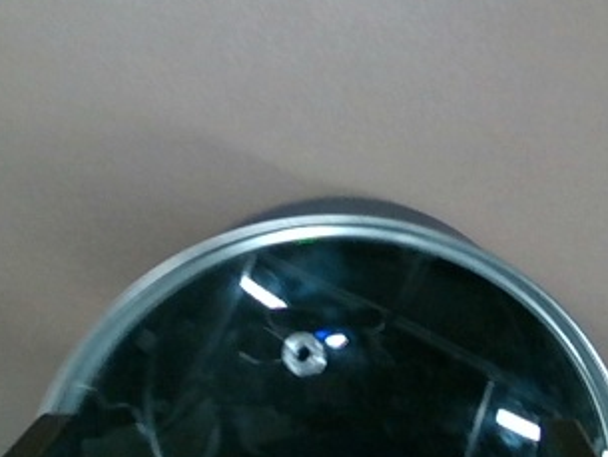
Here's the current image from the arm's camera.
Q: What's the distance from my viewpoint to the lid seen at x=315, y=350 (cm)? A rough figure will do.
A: About 21 centimeters.
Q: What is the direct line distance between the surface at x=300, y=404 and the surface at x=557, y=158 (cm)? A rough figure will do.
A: I'd say 14 centimeters.
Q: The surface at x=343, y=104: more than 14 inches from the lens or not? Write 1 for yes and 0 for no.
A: 0
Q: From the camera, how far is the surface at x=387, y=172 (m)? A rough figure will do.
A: Depth: 0.29 meters.
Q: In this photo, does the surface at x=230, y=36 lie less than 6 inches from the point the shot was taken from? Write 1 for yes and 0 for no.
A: 0
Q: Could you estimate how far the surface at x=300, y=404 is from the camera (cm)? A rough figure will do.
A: 21 centimeters from the camera.
